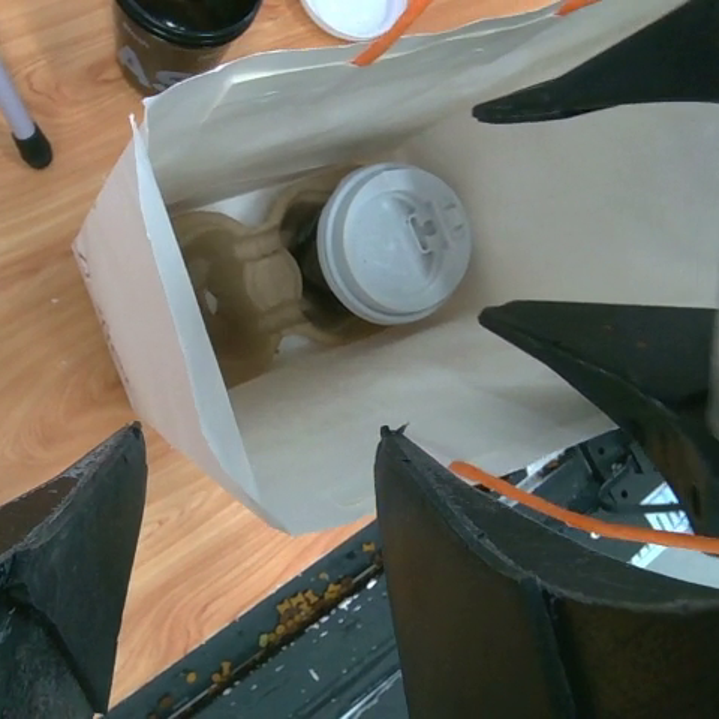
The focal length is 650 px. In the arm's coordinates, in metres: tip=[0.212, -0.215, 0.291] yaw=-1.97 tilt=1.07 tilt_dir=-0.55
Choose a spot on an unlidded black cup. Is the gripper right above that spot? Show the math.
Unlidded black cup: pixel (186, 30)
Going straight down, the gripper lands at: (244, 443)
Offset right in the image ≈ 0.002 m
Offset up in the image ≈ 0.223 m
Image right, in the arm's axes = (cos(yaw), sin(yaw)) = (cos(-1.97), sin(-1.97)) = (-0.389, -0.921)
Image up, in the arm's axes = (-sin(yaw), cos(yaw)) = (0.921, -0.389)
Move = offset right · image right + offset up · image up = 0.002 · (-0.389, -0.921) + 0.223 · (0.921, -0.389) = (0.205, -0.089) m
Goal = tip + move = (0.212, -0.215) + (0.205, -0.089) = (0.417, -0.304) m
Distance to move = √(0.205² + (-0.089)²) = 0.223 m
Lined up (within 0.02 m)? 0.223 ≥ 0.02, so no
